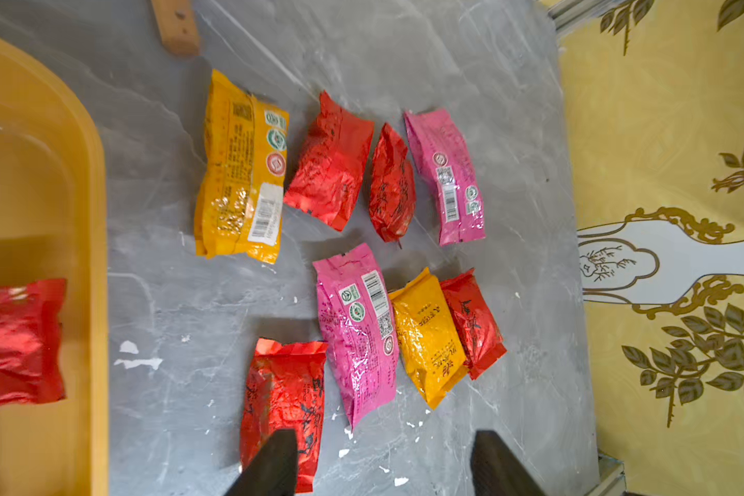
**How far from the camera would you say the wooden handle is?**
222 millimetres

**The pink tea bag at [443, 162] — how wide is it in reality?**
52 millimetres

**How long is the pink tea bag at [443, 162], as best you can tell?**
135 millimetres

